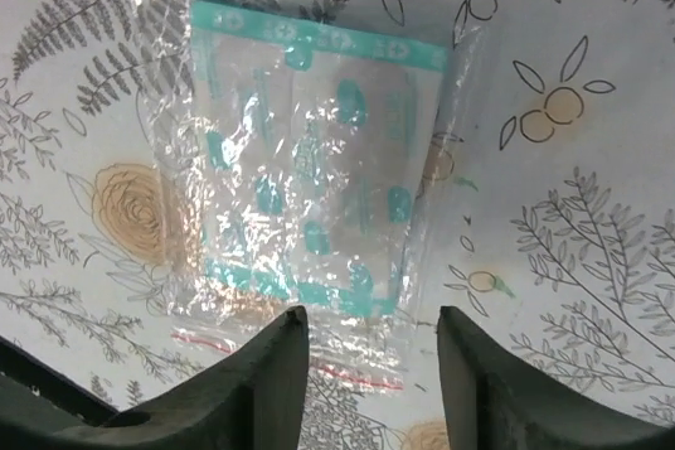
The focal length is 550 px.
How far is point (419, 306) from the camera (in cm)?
18.0
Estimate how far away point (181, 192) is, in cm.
17.3
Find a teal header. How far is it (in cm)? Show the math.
Pixel: (305, 37)
Endpoints: (191, 15), (446, 63)
Size in the image = √((446 − 191)² + (63 − 15)²) = 259 px
Actual size ≈ 6.7 cm
Distance from the camera = focal length × actual size / size in the image = 550 × 6.7 / 259 = 14.2 cm
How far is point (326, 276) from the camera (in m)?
0.181
